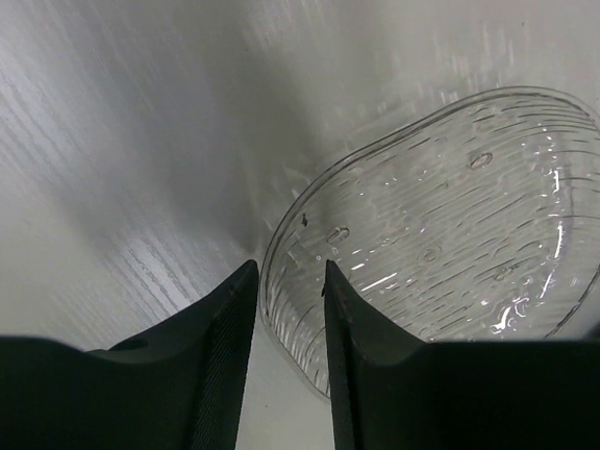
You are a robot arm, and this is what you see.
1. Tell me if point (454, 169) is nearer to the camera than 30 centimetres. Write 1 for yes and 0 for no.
1
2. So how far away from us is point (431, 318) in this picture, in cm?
About 19.6 centimetres.
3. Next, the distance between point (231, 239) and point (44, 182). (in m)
About 0.062 metres.
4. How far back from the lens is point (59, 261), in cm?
About 14.0 centimetres.
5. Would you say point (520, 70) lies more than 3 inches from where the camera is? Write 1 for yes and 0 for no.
1
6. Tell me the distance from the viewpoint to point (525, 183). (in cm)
About 16.9 centimetres.
